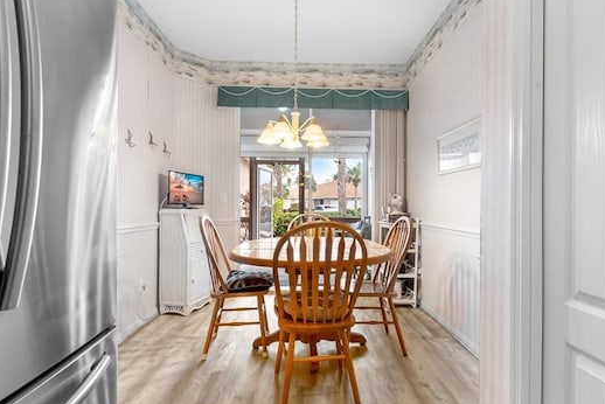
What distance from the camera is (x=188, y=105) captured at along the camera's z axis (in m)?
4.20

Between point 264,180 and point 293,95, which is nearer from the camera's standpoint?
point 293,95

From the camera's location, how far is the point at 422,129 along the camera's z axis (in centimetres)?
385

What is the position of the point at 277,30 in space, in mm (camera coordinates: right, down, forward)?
(-246, -1705, 3532)

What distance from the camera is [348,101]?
14.3 ft

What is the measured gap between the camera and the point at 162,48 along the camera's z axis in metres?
3.69

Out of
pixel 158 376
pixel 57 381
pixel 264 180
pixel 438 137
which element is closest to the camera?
pixel 57 381

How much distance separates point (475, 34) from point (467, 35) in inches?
5.4

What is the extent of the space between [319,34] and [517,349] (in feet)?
11.0

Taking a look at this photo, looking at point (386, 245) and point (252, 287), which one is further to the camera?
point (386, 245)

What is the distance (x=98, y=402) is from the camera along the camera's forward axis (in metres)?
0.90

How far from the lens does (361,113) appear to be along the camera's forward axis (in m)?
5.74

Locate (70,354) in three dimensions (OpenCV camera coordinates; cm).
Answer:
(-51, 34, 80)

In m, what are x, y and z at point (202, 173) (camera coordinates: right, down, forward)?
(-1.21, -0.35, 4.34)

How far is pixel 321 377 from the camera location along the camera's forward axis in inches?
85.9

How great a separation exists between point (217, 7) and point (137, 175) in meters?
1.65

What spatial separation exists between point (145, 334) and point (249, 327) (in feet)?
2.77

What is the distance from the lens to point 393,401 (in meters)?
1.90

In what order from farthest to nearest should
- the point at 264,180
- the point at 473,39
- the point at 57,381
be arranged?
the point at 264,180, the point at 473,39, the point at 57,381

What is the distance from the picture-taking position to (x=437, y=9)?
3.09 m

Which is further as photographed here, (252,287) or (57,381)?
(252,287)

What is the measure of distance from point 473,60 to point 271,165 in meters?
4.24

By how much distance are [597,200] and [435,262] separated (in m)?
2.77
